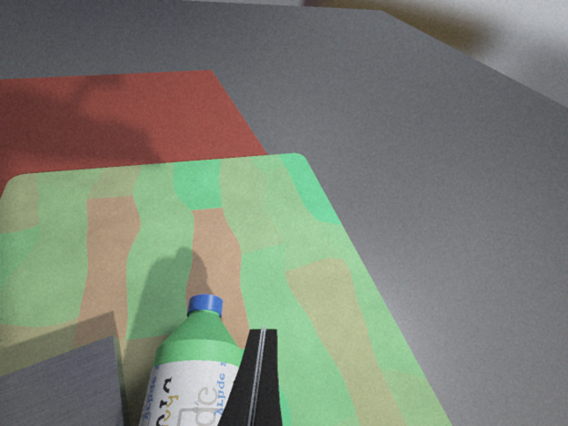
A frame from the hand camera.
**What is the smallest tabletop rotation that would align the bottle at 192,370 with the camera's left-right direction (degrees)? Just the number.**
87

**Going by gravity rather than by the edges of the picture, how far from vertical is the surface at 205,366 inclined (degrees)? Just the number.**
75

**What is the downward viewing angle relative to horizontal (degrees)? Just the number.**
48

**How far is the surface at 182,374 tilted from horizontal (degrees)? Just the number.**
10

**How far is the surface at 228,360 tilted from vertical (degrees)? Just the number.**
42

